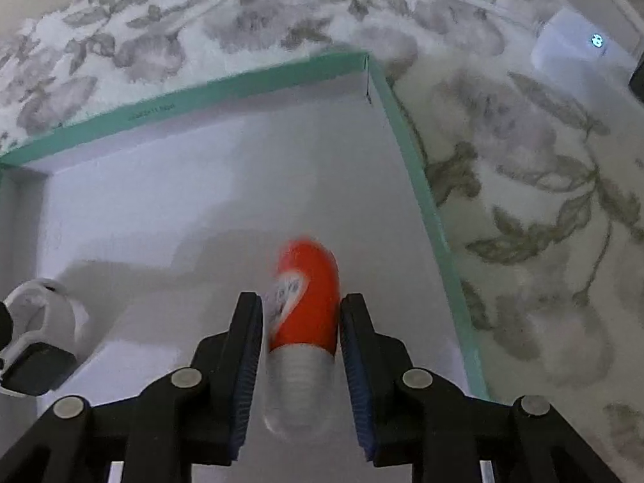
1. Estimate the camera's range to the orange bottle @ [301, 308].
approximately 10.9 cm
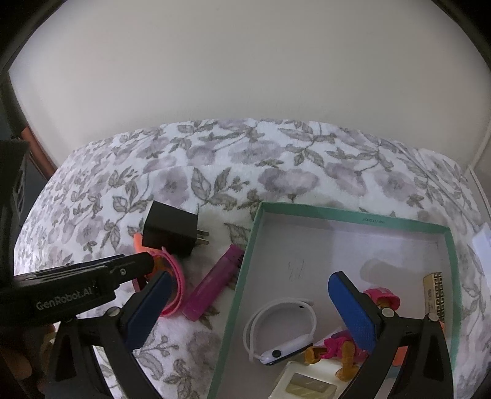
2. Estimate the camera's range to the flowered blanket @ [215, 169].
approximately 24.1 cm
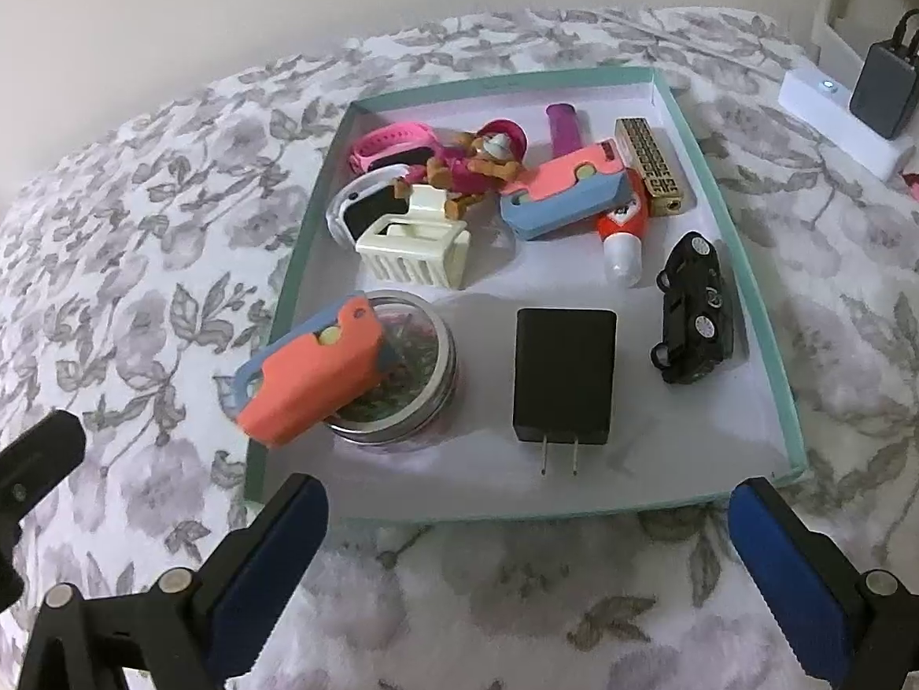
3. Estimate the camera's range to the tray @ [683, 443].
approximately 20.0 cm
